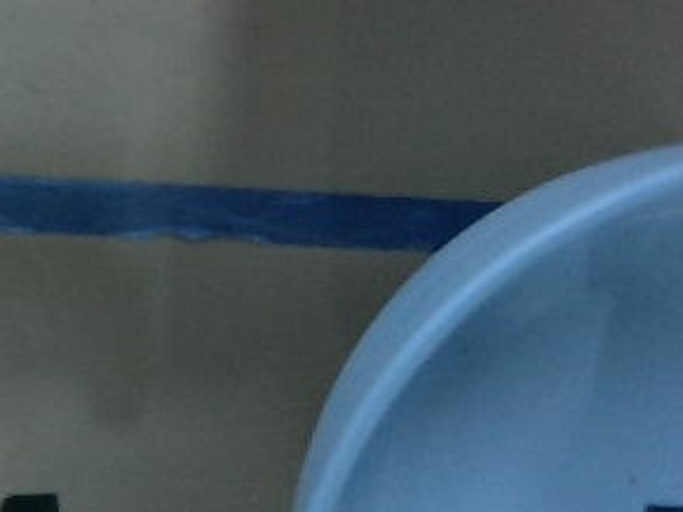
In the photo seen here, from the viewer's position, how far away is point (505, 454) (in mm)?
198

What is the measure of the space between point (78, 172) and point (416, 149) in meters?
0.059

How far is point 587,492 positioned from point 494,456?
0.019 metres

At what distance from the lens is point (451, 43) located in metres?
0.190

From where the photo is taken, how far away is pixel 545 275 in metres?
0.189

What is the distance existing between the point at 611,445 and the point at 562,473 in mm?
10

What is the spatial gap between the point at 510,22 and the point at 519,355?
5.8 centimetres

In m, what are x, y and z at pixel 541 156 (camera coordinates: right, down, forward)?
(0.035, -0.018, 0.199)

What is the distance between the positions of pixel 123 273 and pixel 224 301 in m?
0.019

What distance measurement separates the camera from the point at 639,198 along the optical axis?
136 mm

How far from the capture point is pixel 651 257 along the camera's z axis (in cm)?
18.8

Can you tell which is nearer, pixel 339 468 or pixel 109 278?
pixel 339 468

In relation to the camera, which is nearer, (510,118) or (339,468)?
(339,468)

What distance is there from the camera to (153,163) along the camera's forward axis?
7.30 inches

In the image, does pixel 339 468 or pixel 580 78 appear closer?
pixel 339 468

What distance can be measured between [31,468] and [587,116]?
119mm

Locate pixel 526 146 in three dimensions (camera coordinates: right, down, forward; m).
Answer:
(0.033, -0.020, 0.198)

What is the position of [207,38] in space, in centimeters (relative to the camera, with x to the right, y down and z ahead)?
(-2.3, -3.7, 18.1)

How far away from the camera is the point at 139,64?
180 mm

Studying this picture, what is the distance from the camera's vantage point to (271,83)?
18.5 cm

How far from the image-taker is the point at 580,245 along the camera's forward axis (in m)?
0.188
